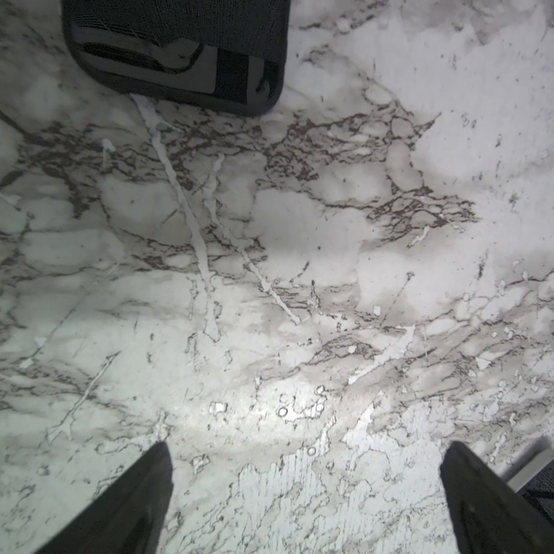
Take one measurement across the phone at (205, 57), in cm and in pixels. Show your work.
Actual size ≈ 7.5 cm
Edge pixels: (73, 57), (285, 57)
Size in the image = 285 - 73 = 212 px
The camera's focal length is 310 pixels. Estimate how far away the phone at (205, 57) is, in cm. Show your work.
Depth = focal length * actual size / size in the image = 310 * 7.5 / 212 = 11.0 cm
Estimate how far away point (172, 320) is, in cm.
13.7
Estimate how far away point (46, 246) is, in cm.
11.8
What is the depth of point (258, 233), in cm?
14.0
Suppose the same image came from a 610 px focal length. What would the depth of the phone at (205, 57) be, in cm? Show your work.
Depth = focal length * actual size / size in the image = 610 * 7.5 / 212 = 21.6 cm
